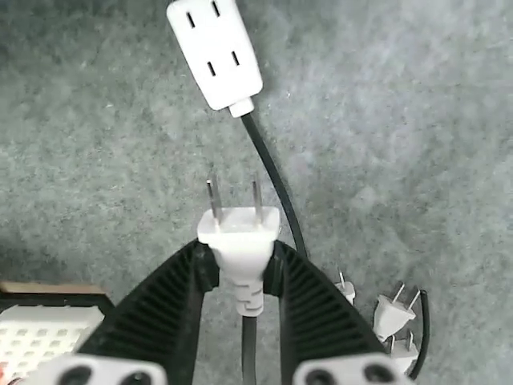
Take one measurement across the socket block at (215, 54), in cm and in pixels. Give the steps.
Actual size ≈ 3.1 cm
Opposite edges: (189, 66), (249, 40)
Size in pixels = √((249 - 189)² + (66 - 40)²) = 65 px
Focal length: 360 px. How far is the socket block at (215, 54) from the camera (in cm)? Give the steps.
Distance from the camera = focal length × actual size / size in pixels = 360 × 3.1 / 65 = 17.2 cm
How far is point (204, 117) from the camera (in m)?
0.20
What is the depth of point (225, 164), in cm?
20.9
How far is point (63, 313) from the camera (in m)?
0.21
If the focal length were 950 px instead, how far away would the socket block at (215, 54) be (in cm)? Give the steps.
Distance from the camera = focal length × actual size / size in pixels = 950 × 3.1 / 65 = 45.3 cm
